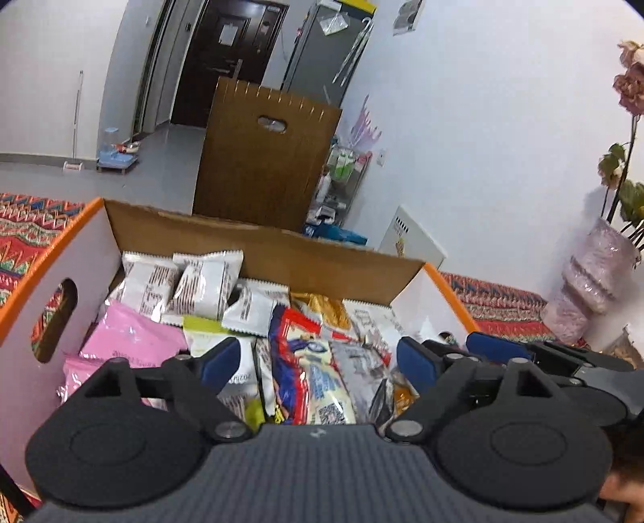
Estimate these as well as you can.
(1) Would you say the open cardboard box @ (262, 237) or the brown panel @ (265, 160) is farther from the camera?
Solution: the brown panel
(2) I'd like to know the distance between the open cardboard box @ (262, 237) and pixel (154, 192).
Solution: 2064 mm
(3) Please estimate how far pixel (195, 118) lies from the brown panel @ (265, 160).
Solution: 3777 mm
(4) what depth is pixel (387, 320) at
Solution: 302 mm
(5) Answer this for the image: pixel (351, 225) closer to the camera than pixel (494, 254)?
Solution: no
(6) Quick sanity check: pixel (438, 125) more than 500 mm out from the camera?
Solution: yes
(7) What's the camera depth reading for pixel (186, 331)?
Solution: 200 mm
